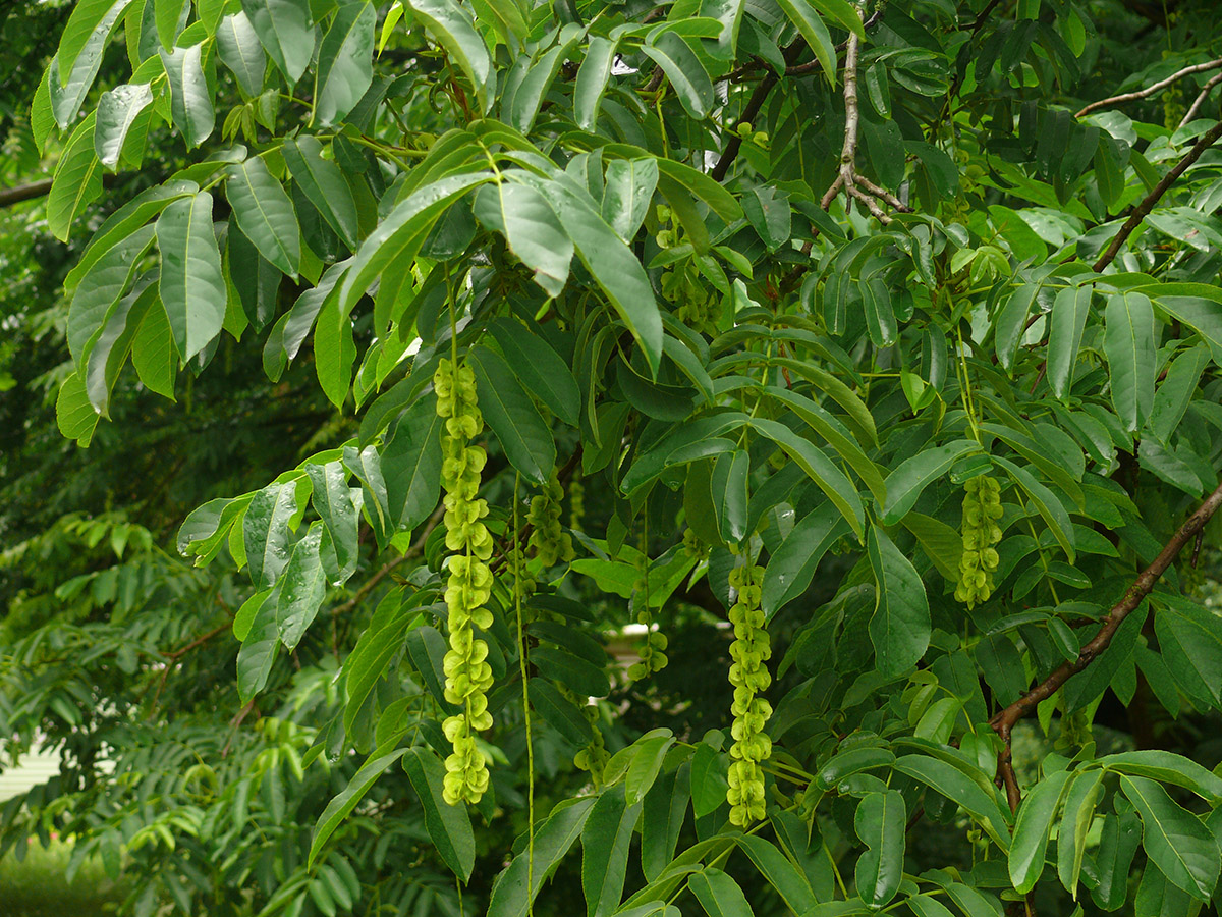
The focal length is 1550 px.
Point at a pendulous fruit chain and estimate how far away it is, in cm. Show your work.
Position in the image: (465, 582)
Edges: (458, 366), (473, 802)
Size in pixels = √((473 - 458)² + (802 - 366)²) = 436 px
Real size ≈ 26.8 cm
Depth = focal length × real size / size in pixels = 1550 × 26.8 / 436 = 95.3 cm
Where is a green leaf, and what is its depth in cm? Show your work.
Position in the image: (610, 264)
Edges: (556, 178), (661, 355)
Size in pixels = √((661 - 556)² + (355 - 178)²) = 206 px
Real size ≈ 11.0 cm
Depth = focal length × real size / size in pixels = 1550 × 11.0 / 206 = 82.8 cm
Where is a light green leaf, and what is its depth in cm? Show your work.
Position in the image: (190, 273)
Edges: (185, 197), (196, 354)
Size in pixels = √((196 - 185)² + (354 - 197)²) = 157 px
Real size ≈ 9.6 cm
Depth = focal length × real size / size in pixels = 1550 × 9.6 / 157 = 94.8 cm
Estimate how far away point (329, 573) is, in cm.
104.0
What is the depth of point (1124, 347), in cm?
107.4
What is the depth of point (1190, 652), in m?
1.161
